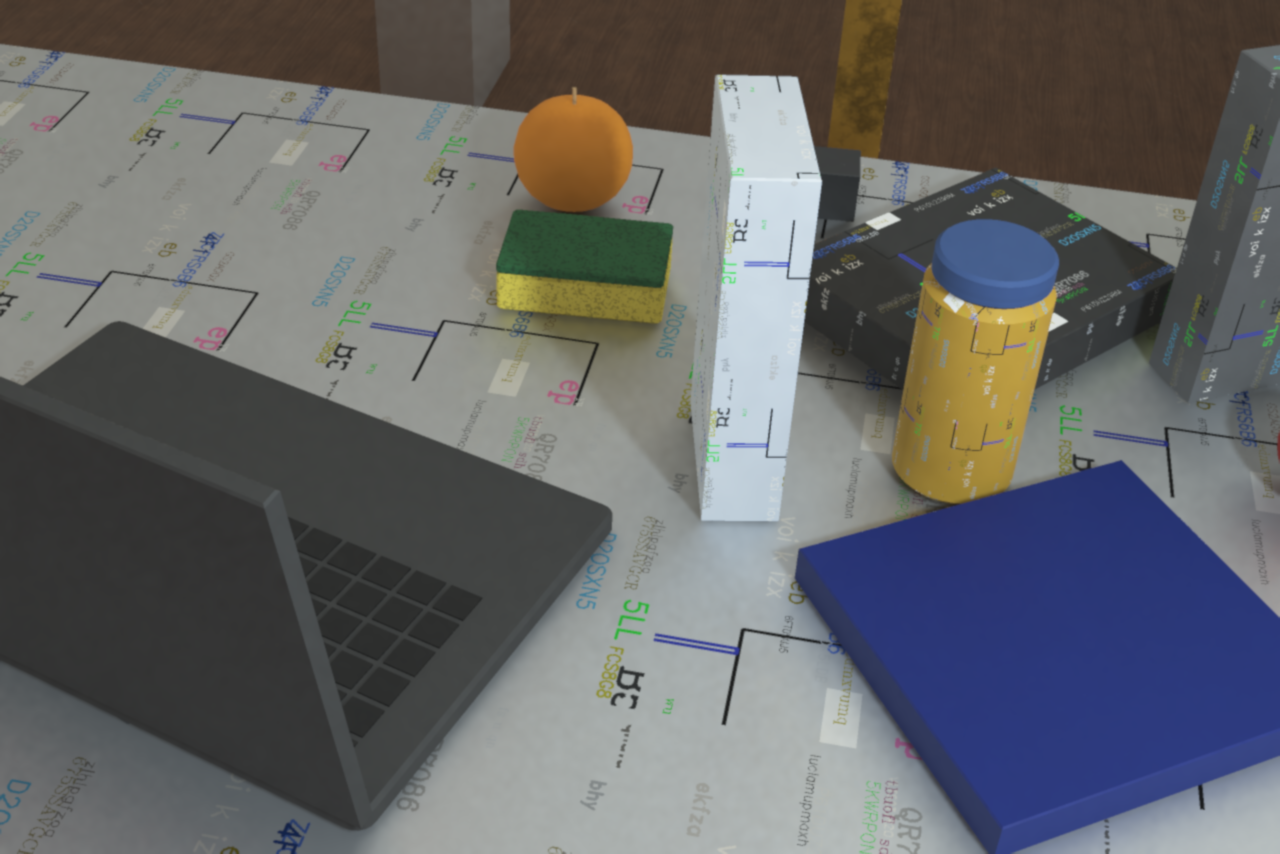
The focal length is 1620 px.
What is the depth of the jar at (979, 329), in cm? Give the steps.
Real size ≈ 14.0 cm
Edge pixels: (938, 500), (1006, 222)
Apparent size = √((1006 − 938)² + (500 − 222)²) = 286 px
Depth = focal length × real size ÷ apparent size = 1620 × 14.0 ÷ 286 = 79.3 cm
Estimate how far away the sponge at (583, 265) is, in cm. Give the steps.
Real size ≈ 9.6 cm
Edge pixels: (498, 257), (669, 274)
Apparent size = √((669 − 498)² + (274 − 257)²) = 172 px
Depth = focal length × real size ÷ apparent size = 1620 × 9.6 ÷ 172 = 90.4 cm
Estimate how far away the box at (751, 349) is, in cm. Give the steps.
Real size ≈ 21.1 cm
Edge pixels: (738, 520), (772, 76)
Apparent size = √((772 − 738)² + (520 − 76)²) = 445 px
Depth = focal length × real size ÷ apparent size = 1620 × 21.1 ÷ 445 = 76.8 cm
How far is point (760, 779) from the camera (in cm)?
66.6
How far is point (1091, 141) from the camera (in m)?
2.945
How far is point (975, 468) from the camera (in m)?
0.783
